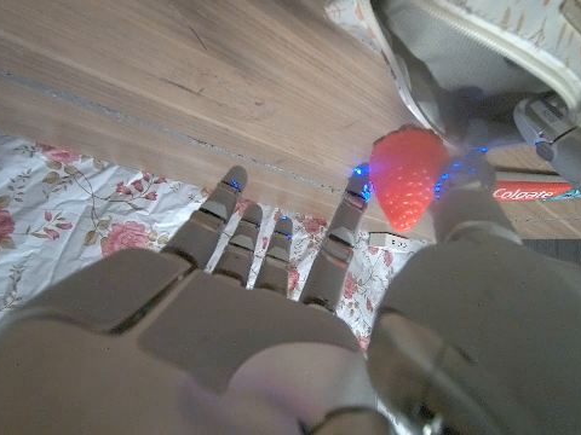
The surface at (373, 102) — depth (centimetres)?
Depth: 24.3 centimetres.
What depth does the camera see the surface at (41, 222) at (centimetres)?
Roughly 49.9 centimetres.
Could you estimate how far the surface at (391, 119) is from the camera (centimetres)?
Depth: 26.3 centimetres.
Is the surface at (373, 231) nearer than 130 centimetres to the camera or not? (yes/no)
yes
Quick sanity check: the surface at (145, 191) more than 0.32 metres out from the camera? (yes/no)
yes
